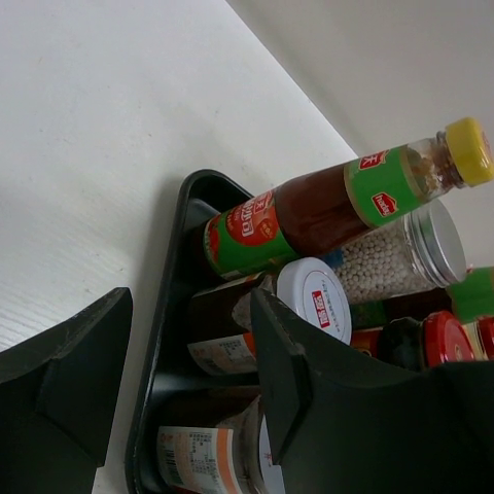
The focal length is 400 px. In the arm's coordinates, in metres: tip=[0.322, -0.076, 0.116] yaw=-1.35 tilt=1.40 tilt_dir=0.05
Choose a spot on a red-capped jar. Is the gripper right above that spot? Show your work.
Red-capped jar: at (408, 344)
Going straight down, the gripper lands at: (61, 343)
Offset right in the image ≈ 0.168 m
Offset up in the image ≈ 0.006 m
Image right, in the arm's axes = (cos(yaw), sin(yaw)) = (cos(-1.35), sin(-1.35)) = (0.219, -0.976)
Image up, in the arm's axes = (-sin(yaw), cos(yaw)) = (0.976, 0.219)
Move = offset right × image right + offset up × image up = 0.168 × (0.219, -0.976) + 0.006 × (0.976, 0.219) = (0.043, -0.163) m
Goal = tip + move = (0.322, -0.076) + (0.043, -0.163) = (0.365, -0.239) m
Length of the move = √(0.043² + (-0.163)²) = 0.169 m
Lined up (within 0.02 m)? 0.169 ≥ 0.02, so no
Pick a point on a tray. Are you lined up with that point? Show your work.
Tray: at (208, 192)
Going straight down, the gripper lands at: (61, 343)
Offset right in the image ≈ 0.096 m
Offset up in the image ≈ 0.133 m
Image right, in the arm's axes = (cos(yaw), sin(yaw)) = (cos(-1.35), sin(-1.35)) = (0.219, -0.976)
Image up, in the arm's axes = (-sin(yaw), cos(yaw)) = (0.976, 0.219)
Move = offset right × image right + offset up × image up = 0.096 × (0.219, -0.976) + 0.133 × (0.976, 0.219) = (0.151, -0.065) m
Goal = tip + move = (0.322, -0.076) + (0.151, -0.065) = (0.473, -0.141) m
Length of the move = √(0.151² + (-0.065)²) = 0.164 m
Lined up (within 0.02 m)? 0.164 ≥ 0.02, so no
